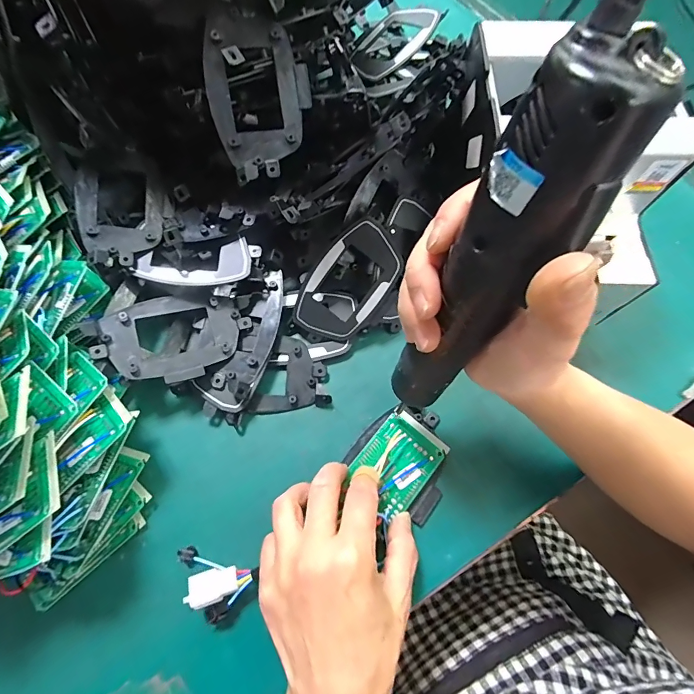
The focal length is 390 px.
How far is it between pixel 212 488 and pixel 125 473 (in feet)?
0.205

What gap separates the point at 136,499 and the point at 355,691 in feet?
0.610

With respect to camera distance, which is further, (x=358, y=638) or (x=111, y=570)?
(x=111, y=570)

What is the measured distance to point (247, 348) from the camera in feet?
1.072

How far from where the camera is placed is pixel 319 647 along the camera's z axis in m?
0.214

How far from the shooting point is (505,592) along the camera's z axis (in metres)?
0.388

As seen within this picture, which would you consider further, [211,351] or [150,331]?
[150,331]

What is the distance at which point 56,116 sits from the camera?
278 mm

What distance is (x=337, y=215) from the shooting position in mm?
320

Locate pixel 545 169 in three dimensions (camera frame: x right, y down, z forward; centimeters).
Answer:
(5.9, -5.4, 11.7)

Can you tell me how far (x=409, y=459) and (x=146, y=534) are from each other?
0.652ft

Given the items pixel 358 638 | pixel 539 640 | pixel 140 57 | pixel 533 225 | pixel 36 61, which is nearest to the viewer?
pixel 533 225

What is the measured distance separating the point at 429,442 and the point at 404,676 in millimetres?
206

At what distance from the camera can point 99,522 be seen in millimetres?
266

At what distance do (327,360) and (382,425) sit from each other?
2.72 inches

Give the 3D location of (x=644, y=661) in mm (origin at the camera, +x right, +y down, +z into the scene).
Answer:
(227, 240, 329)

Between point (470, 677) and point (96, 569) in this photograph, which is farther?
point (470, 677)

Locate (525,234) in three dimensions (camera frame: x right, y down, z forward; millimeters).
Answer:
(61, -39, 135)

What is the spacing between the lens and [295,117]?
0.274m

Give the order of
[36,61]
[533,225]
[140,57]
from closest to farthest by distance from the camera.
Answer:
[533,225], [36,61], [140,57]

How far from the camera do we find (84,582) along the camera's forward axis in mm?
274

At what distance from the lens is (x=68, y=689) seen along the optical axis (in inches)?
10.33

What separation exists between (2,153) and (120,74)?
0.157 meters
